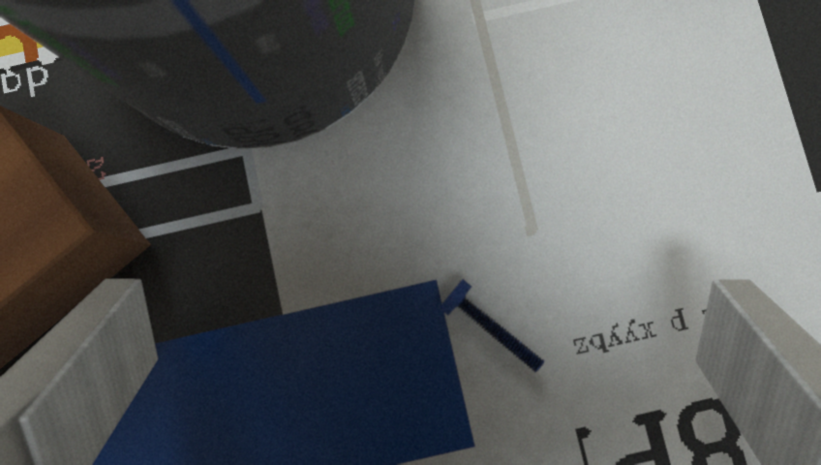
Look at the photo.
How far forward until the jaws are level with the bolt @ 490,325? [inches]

0.4 in

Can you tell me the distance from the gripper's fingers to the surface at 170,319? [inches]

2.1 in

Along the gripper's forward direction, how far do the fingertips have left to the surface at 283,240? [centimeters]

2.2 cm

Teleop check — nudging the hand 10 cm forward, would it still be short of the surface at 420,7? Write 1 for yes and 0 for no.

0

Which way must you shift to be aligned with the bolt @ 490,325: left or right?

Right

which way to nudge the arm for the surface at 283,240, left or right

Left

